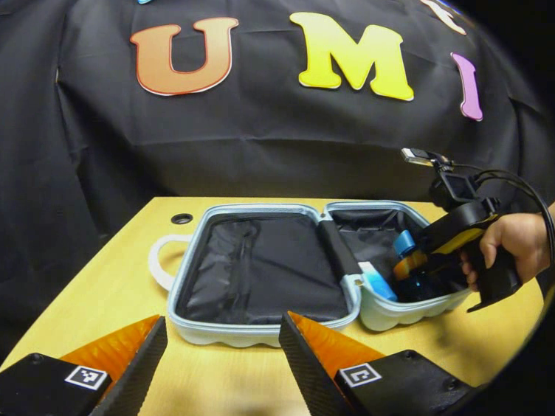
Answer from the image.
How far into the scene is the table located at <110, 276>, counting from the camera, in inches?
approx. 12 inches

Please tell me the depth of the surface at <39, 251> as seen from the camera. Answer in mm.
approx. 426 millimetres

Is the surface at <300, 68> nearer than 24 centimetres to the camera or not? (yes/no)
no

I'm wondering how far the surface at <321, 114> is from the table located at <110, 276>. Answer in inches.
approx. 24 inches

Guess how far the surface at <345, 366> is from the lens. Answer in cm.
approx. 8 centimetres

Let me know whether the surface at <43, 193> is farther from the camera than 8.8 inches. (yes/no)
yes

